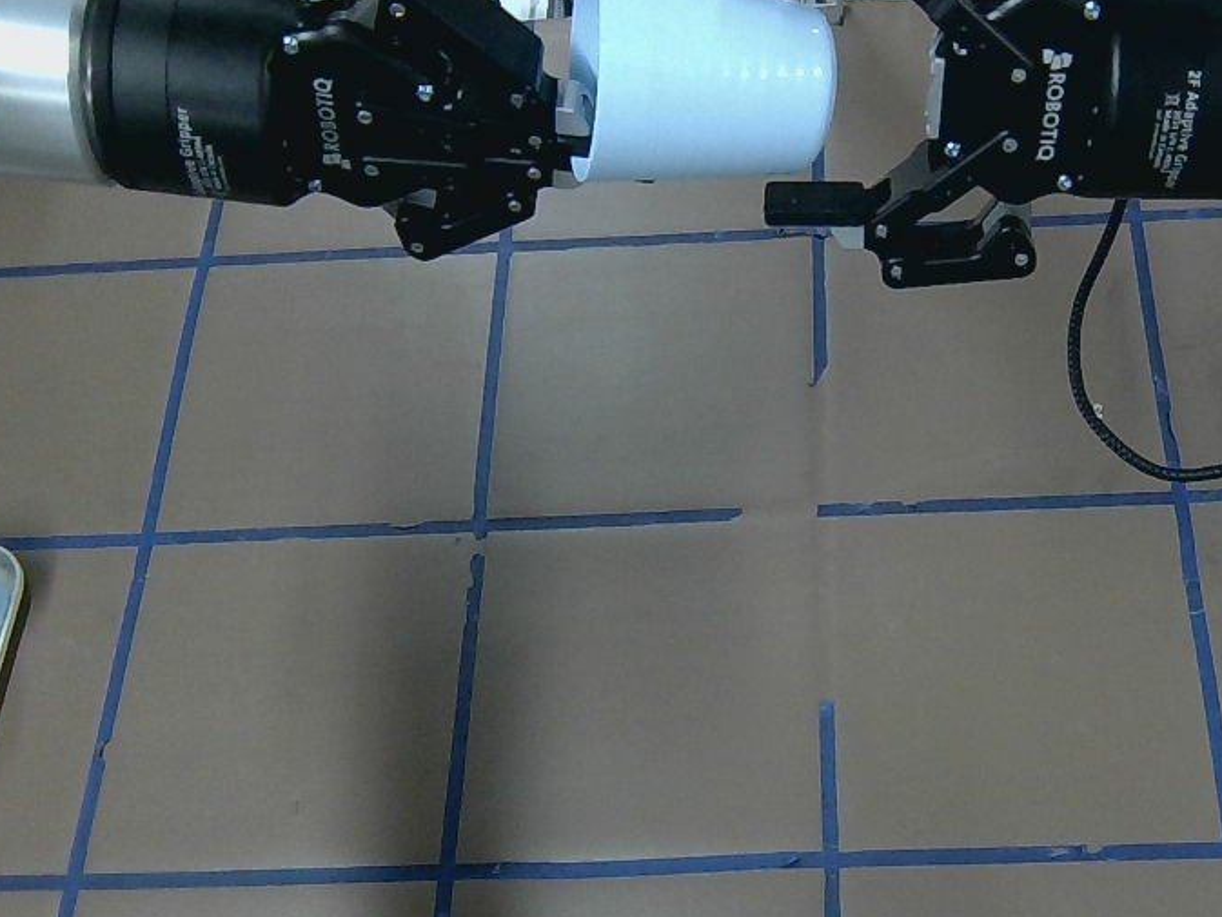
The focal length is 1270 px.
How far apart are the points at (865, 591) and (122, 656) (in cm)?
50.9
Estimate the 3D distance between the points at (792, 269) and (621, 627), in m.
0.310
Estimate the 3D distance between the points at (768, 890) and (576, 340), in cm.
42.9
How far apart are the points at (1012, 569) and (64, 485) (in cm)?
68.6
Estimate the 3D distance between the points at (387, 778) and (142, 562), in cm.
25.2
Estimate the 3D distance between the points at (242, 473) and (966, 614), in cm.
53.0
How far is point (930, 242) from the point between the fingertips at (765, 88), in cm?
9.3
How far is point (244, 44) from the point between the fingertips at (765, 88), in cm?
17.3
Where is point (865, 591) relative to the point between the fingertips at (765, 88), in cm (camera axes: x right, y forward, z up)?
5.8, 40.6, -19.9
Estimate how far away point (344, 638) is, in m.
0.864
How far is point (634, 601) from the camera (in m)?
0.864
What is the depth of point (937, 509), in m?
0.877
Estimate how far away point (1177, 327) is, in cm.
93.3
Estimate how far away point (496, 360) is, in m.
0.949
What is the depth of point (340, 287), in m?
0.988
